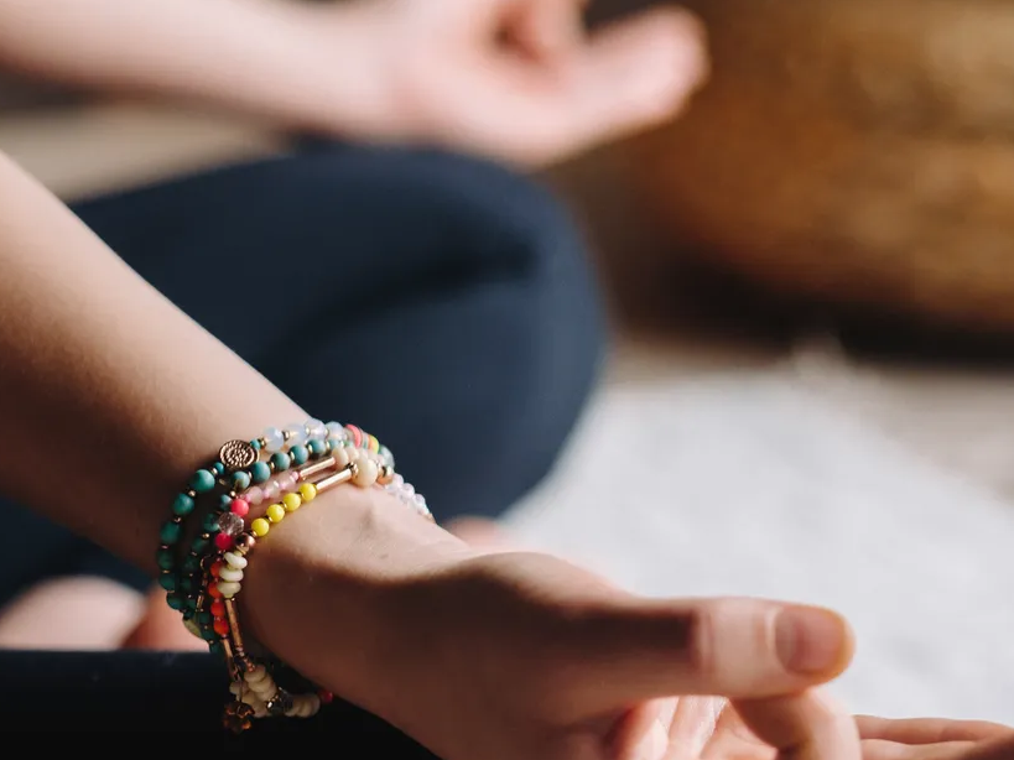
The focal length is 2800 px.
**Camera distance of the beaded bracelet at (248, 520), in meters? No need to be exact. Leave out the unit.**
0.56

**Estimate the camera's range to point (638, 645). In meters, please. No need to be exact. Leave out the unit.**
0.49

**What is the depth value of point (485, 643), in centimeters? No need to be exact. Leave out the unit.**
51

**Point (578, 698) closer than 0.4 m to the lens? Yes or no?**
No.

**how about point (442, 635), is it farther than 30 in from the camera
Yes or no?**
No.

